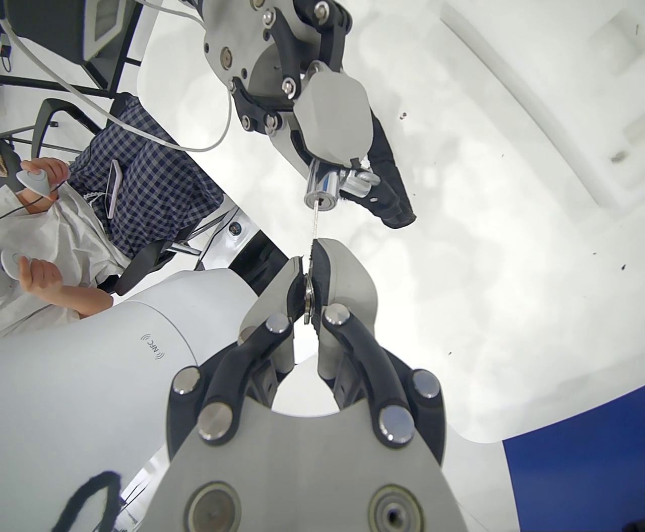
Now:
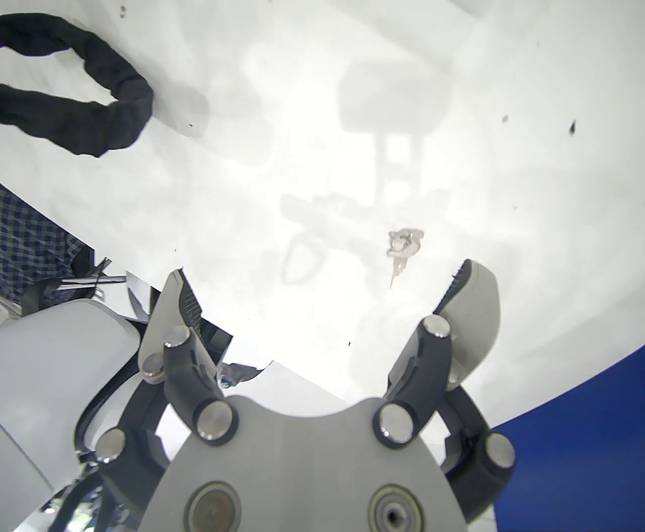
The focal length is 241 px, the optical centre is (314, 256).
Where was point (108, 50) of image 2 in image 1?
[382, 134]
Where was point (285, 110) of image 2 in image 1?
[480, 208]
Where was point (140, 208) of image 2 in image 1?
[337, 225]
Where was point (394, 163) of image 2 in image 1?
[530, 255]
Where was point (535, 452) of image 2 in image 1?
[550, 454]
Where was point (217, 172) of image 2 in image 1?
[415, 224]
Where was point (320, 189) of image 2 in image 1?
[479, 254]
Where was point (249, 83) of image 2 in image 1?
[465, 188]
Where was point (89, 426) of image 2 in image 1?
hidden
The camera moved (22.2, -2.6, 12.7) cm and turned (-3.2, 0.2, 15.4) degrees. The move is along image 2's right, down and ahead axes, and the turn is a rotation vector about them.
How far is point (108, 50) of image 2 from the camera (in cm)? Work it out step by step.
Match in image 1: (382, 134)
Lens distortion: too large to triangulate
Depth ≈ 18.8 cm
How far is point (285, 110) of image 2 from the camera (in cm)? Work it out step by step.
Match in image 1: (480, 208)
Lens distortion: too large to triangulate
Depth ≈ 18.5 cm
